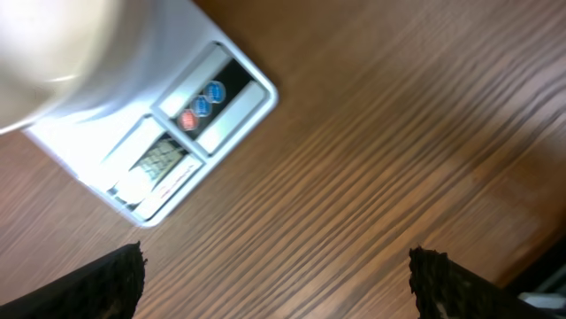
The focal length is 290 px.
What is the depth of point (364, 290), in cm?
25.8
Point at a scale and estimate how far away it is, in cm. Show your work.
Location: (144, 151)
Edge pixels: (87, 186), (226, 37)
Size in pixels = √((226 - 87)² + (186 - 37)²) = 204 px
True size ≈ 15.5 cm
Depth = focal length · true size / size in pixels = 290 · 15.5 / 204 = 22.0 cm
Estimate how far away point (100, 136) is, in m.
0.212
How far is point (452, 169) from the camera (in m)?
0.247
